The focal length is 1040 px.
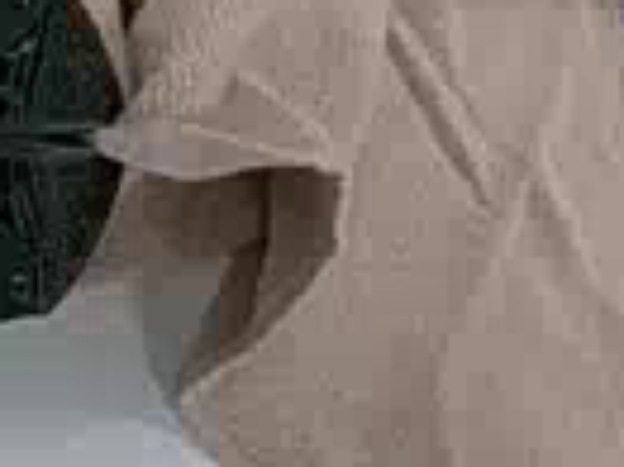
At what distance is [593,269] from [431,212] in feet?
0.377

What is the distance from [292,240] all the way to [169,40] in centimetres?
7.9

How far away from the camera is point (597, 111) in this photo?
1.601 ft

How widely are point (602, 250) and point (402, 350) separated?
0.150 meters

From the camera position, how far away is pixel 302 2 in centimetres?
32.0

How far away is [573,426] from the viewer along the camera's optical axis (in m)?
0.444

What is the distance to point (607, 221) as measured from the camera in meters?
0.485

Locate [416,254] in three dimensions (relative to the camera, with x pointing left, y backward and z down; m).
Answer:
(-0.040, -0.387, 0.008)

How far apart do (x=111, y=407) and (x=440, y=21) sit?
0.189 m

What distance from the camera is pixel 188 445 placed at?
33.6cm

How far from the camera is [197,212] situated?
13.02 inches

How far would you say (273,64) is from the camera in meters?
0.310

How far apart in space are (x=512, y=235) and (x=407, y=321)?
0.235 ft

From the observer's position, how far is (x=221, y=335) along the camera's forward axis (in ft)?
1.102

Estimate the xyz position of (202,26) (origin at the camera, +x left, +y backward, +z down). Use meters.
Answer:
(0.029, -0.289, -0.058)

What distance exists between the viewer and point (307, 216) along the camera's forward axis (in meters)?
0.330

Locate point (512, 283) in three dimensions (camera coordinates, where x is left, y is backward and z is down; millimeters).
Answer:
(-83, -420, 20)

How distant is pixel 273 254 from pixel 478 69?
0.140 m
